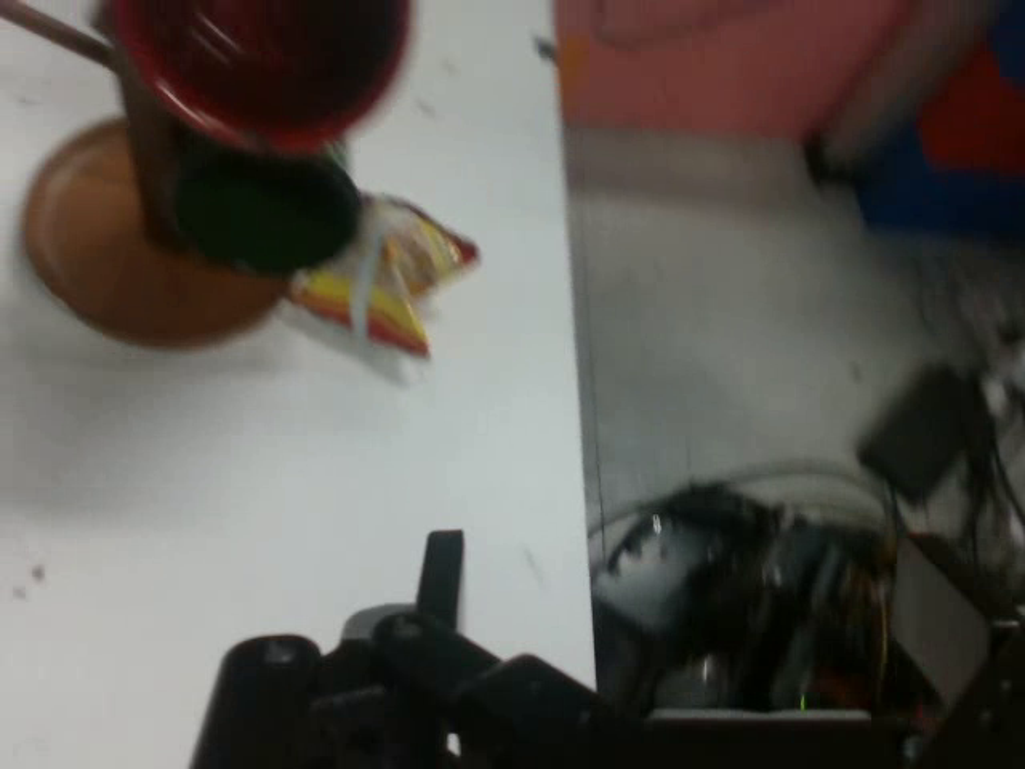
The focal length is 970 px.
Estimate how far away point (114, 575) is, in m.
0.467
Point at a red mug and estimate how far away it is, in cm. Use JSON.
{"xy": [276, 76], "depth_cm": 40.8}
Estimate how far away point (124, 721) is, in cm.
44.1
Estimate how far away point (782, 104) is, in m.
1.421
